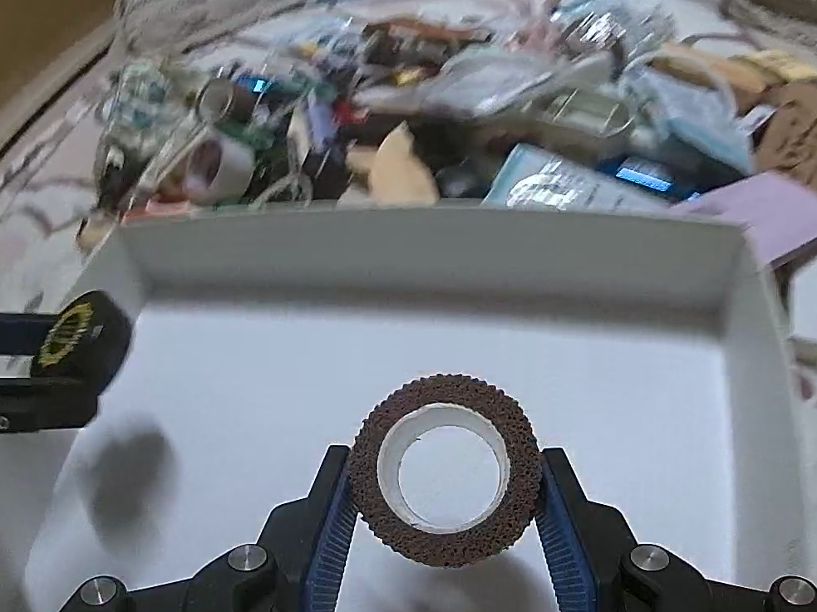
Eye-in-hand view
The width of the brown bandage roll is 4 cm.
